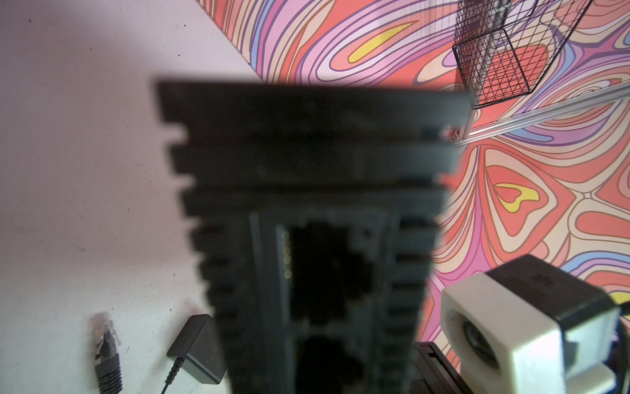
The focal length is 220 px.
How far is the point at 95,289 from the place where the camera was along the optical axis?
0.540ft

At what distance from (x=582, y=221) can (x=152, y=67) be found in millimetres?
990

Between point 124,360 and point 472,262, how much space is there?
0.807 metres

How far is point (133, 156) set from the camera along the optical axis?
0.207 meters

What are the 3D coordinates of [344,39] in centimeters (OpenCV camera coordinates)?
(6.2, -30.5, 45.7)

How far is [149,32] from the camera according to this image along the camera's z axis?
250 mm

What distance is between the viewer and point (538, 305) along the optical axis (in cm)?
7.6

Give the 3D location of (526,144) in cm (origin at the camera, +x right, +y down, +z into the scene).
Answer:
(68.0, -15.9, 70.6)

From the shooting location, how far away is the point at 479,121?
72.9 cm

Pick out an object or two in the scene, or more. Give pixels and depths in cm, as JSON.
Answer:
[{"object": "plug", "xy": [106, 338], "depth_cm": 15.8}]

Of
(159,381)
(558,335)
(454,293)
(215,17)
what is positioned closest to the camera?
(558,335)

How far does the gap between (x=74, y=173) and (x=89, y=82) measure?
7.8cm

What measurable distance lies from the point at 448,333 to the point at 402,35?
21.12 inches

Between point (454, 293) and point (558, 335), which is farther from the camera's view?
point (454, 293)

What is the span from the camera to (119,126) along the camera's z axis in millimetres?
202

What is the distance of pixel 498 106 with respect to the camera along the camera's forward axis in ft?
2.211

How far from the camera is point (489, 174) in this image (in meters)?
0.726

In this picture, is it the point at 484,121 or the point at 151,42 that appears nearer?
the point at 151,42
